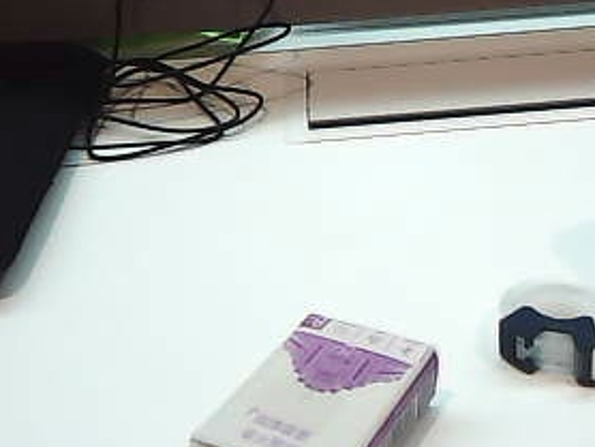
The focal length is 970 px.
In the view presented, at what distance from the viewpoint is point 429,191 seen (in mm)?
492

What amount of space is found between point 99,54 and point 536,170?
1.015 feet

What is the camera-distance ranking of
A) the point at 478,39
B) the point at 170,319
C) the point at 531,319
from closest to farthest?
the point at 531,319, the point at 170,319, the point at 478,39

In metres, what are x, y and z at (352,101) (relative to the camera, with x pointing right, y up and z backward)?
(0.033, 0.075, -0.597)

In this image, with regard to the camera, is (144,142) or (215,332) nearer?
(215,332)

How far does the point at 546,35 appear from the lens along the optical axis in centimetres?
66.5

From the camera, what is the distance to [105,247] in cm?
47.4

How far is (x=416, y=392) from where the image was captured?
336 mm

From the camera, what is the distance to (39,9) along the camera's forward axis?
2.146ft

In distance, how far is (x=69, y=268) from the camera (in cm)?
46.0

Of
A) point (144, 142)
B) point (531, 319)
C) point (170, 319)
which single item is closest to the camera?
point (531, 319)

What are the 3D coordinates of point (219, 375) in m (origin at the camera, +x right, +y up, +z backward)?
(-0.029, -0.058, -0.386)

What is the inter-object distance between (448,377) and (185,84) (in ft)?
1.058

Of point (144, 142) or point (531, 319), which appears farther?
point (144, 142)

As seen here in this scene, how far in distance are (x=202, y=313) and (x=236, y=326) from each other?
0.060 ft

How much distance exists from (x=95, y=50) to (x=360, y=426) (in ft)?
1.409

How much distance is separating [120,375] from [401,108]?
10.46 inches

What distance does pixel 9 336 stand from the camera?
0.420 m

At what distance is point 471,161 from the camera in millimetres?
516

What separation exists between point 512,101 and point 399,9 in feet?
0.409

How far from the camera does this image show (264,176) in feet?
1.711

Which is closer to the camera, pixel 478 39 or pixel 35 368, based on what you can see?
pixel 35 368

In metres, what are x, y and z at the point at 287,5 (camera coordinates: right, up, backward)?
(-0.007, 0.149, -0.655)
